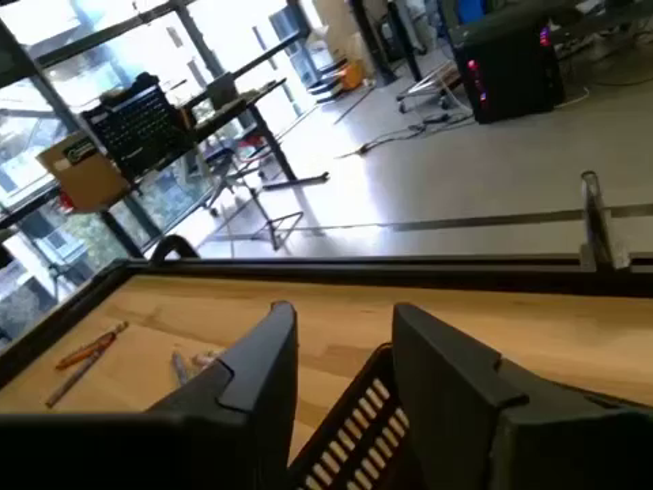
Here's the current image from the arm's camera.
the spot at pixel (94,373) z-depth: 1.7 feet
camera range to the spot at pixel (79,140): 7.5 feet
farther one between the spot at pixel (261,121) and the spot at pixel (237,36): The spot at pixel (237,36)
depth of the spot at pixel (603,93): 8.4 feet
